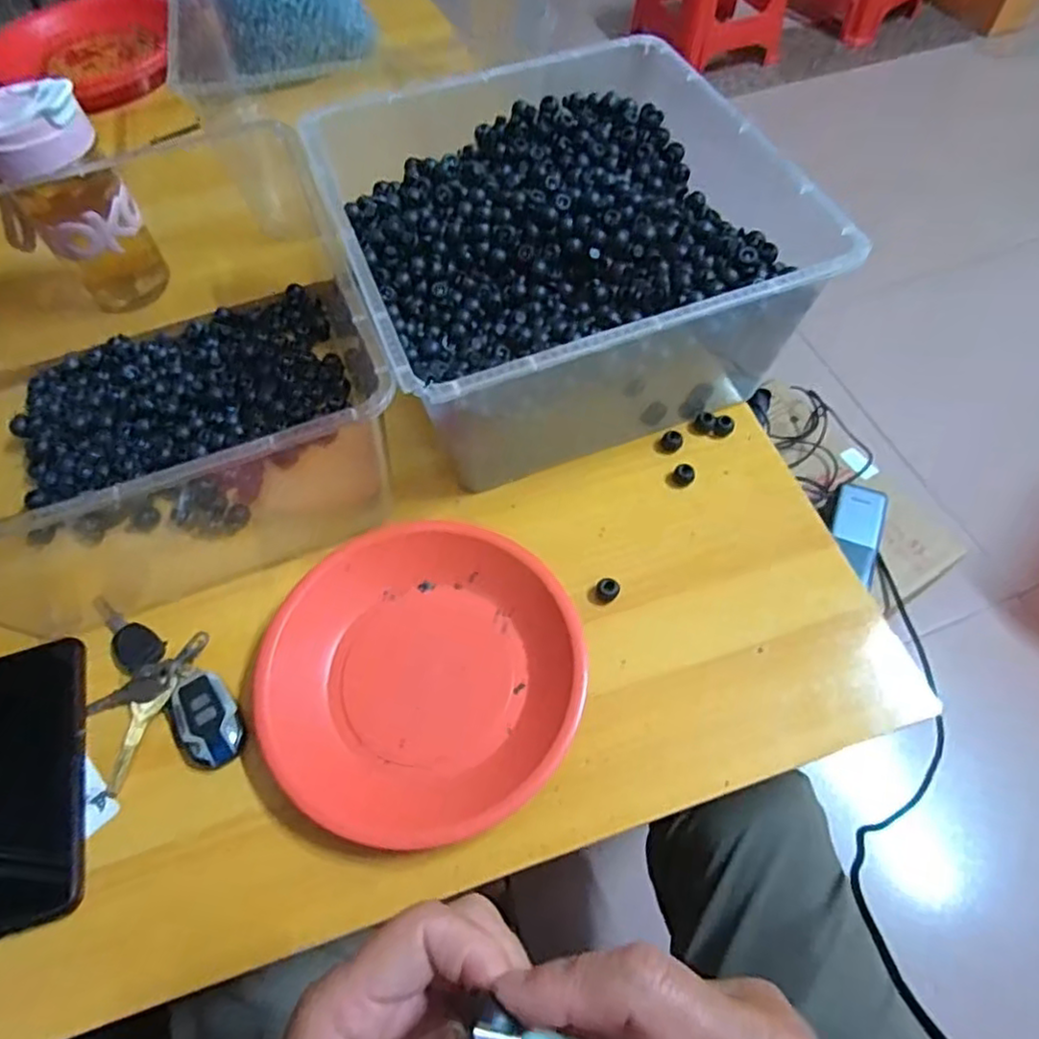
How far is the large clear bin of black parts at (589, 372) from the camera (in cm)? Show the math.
Edges: (401, 391), (858, 229)
Physical size ≈ 36.8 cm
Apparent size = √((858 − 401)² + (391 − 229)²) = 485 px
Focal length ≈ 680 px
Distance from the camera = focal length × physical size / apparent size = 680 × 36.8 / 485 = 51.6 cm
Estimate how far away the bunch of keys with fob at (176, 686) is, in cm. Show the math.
Edges: (110, 606), (110, 794)
Physical size ≈ 11.8 cm
Apparent size = 794 − 606 = 188 px
Distance from the camera = focal length × physical size / apparent size = 680 × 11.8 / 188 = 42.7 cm
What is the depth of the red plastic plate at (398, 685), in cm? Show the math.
Edges: (250, 685), (587, 685)
Physical size ≈ 21.0 cm
Apparent size = 587 − 250 = 337 px
Distance from the camera = focal length × physical size / apparent size = 680 × 21.0 / 337 = 42.4 cm
